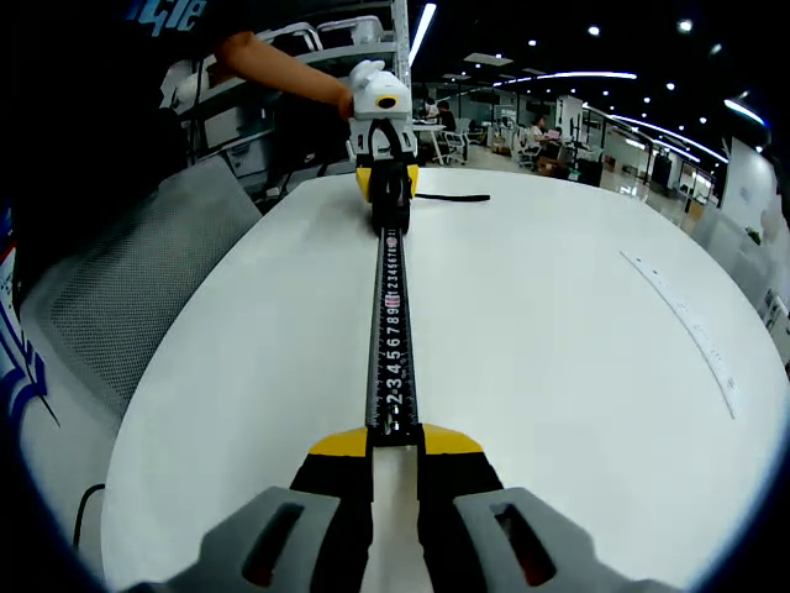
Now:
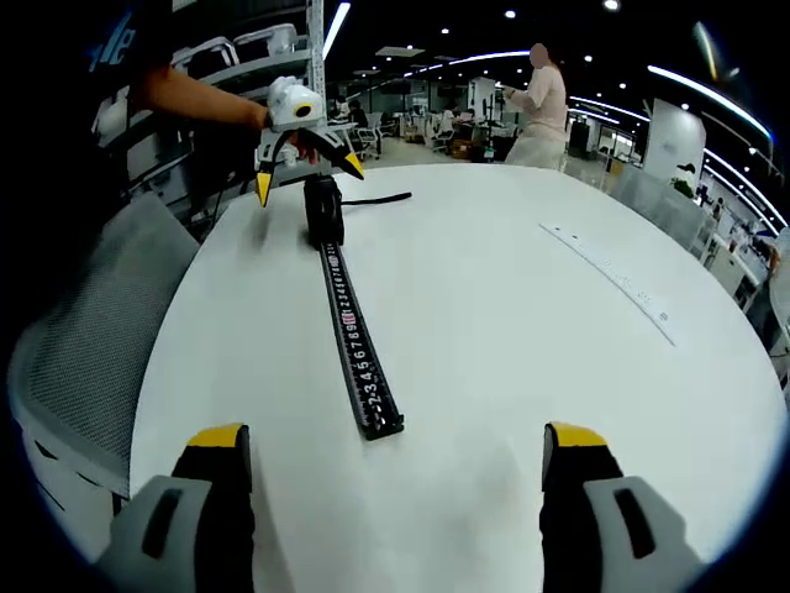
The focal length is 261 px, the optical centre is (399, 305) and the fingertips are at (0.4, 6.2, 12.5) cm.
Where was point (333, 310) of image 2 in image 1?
[377, 290]
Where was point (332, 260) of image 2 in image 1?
[390, 240]
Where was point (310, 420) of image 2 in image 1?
[317, 405]
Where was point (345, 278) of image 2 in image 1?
[399, 260]
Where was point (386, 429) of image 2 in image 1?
[397, 437]
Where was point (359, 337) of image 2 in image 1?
[399, 323]
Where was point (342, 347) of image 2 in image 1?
[375, 331]
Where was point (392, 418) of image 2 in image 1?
[408, 425]
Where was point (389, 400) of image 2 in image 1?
[411, 404]
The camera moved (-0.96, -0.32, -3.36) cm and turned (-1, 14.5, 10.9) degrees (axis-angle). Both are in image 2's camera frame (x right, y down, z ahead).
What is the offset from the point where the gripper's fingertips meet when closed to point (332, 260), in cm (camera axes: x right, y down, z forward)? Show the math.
Same point in image 1: (390, 240)
Lens distortion: too large to triangulate
Depth by eye ≈ 28.9 cm
Right of the camera ≈ -7.7 cm
Down from the camera ≈ -5.2 cm
From the fingertips = (right, down, depth) - fingertips = (-7.7, -5.2, 28.9) - (0.4, 6.2, 12.5) = (-8.1, -11.4, 16.4) cm
Between the fingers? no
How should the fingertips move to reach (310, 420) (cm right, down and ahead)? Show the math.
Same point in image 1: (317, 405)
Lens distortion: too large to triangulate
Depth by eye ≈ 16.1 cm
Right of the camera ≈ -6.2 cm
Down from the camera ≈ 8.0 cm
From the fingertips = (right, down, depth) - fingertips = (-6.2, 8.0, 16.1) - (0.4, 6.2, 12.5) = (-6.6, 1.8, 3.6) cm
Between the fingers? no
